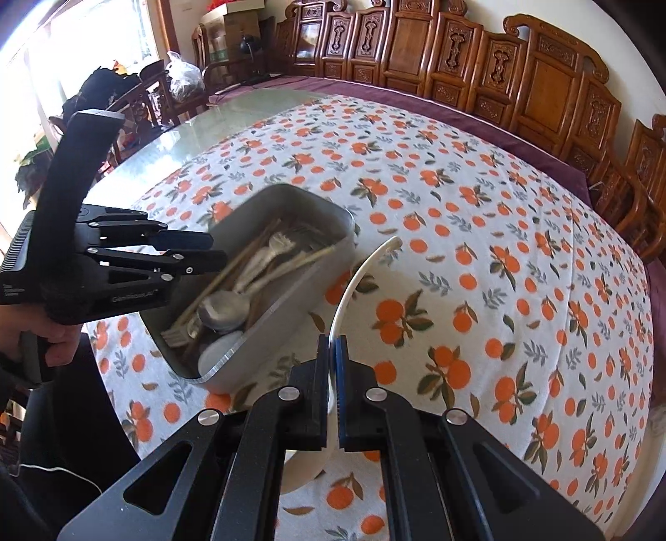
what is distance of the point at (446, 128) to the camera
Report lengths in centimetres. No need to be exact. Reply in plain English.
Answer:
From where the picture was taken, the point at (446, 128) is about 48 cm away.
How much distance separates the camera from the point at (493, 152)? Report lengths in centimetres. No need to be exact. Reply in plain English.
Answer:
The point at (493, 152) has a depth from the camera of 42 cm.
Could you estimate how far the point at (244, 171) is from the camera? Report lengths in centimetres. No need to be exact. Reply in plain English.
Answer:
The estimated depth of the point at (244, 171) from the camera is 39 cm.
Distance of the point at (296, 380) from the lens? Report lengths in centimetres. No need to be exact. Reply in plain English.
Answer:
The camera's distance to the point at (296, 380) comes out to 9 cm.
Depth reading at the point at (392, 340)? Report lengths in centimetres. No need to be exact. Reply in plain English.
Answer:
The range from the camera to the point at (392, 340) is 22 cm.
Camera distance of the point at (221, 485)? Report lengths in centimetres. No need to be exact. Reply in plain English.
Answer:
The photo places the point at (221, 485) at a depth of 5 cm.
